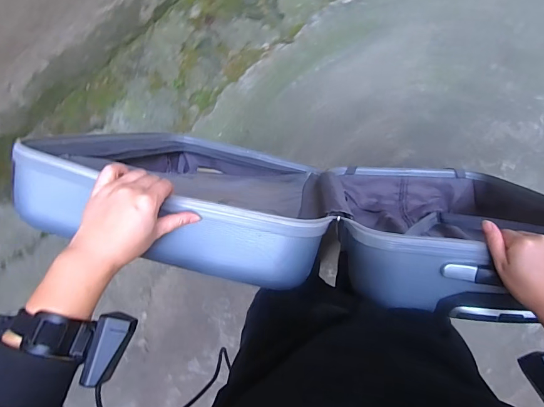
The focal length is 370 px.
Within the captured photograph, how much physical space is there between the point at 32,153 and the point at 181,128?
0.910 metres

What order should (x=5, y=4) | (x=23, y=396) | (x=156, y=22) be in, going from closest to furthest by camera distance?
1. (x=23, y=396)
2. (x=5, y=4)
3. (x=156, y=22)

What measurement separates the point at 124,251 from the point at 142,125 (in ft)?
3.676

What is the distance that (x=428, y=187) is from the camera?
1044 mm

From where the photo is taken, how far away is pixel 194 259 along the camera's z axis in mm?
491

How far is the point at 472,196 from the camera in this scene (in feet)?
3.348

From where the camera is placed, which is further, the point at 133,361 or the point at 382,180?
the point at 133,361

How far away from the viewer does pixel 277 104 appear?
140.9cm

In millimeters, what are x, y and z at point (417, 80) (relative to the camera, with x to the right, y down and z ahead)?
(543, -456, 1360)

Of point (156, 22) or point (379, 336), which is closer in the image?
point (379, 336)

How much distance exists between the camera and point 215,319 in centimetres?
146.4

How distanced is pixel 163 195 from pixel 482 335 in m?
1.385

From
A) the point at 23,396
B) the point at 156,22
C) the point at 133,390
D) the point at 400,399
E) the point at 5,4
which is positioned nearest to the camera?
the point at 400,399

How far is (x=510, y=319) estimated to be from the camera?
47.9 centimetres

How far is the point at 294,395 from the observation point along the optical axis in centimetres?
27.1

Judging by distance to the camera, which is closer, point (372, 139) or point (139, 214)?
point (139, 214)

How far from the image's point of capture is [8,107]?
3.998 feet

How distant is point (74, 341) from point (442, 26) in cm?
146.4

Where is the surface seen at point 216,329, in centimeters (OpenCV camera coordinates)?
(-21.4, 49.7, 146.0)

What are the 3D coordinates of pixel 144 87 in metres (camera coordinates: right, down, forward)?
(-0.439, -0.402, 1.386)

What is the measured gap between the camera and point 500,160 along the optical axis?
1.360 m

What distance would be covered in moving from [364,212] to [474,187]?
332mm

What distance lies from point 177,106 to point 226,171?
1.622 feet
